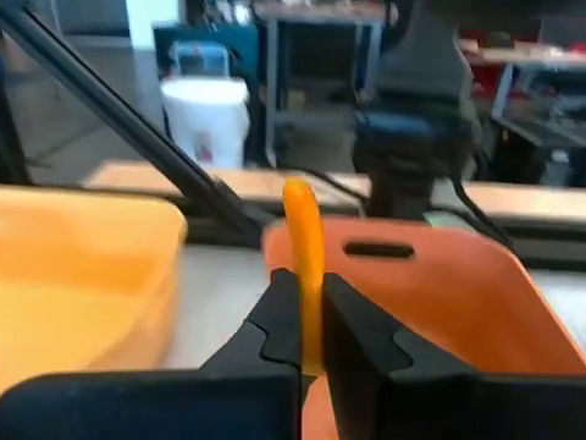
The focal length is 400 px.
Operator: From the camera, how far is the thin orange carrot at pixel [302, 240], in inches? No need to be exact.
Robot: Approximately 4 inches.
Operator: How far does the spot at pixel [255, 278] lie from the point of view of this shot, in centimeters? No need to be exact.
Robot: Around 32 centimeters.
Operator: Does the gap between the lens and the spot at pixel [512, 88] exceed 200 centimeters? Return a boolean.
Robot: True
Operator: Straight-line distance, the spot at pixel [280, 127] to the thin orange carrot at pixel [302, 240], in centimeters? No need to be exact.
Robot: About 274 centimeters, straight-line.
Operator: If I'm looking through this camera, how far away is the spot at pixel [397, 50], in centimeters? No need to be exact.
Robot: 29 centimeters from the camera.
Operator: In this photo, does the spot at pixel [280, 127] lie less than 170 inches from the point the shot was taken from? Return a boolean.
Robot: True
